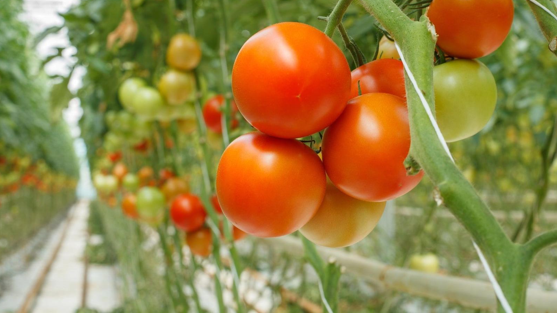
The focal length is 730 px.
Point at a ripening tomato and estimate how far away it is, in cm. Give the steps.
Position in the image: (290, 80)
Endpoints: (234, 76), (350, 82)
Size in the image = sqrt((350 - 234)^2 + (82 - 76)^2) = 116 px
True size: about 7.3 cm
Distance from the camera = focal length * true size / size in the image = 730 * 7.3 / 116 = 45.9 cm
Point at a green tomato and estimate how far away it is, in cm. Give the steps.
Position in the image: (463, 98)
Endpoints: (460, 139), (466, 59)
Size in the image = sqrt((466 - 460)^2 + (139 - 59)^2) = 80 px
True size: about 5.5 cm
Distance from the camera = focal length * true size / size in the image = 730 * 5.5 / 80 = 50.2 cm
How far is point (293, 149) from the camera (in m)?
0.469
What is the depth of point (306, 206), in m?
0.465
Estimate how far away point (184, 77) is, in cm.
129.8
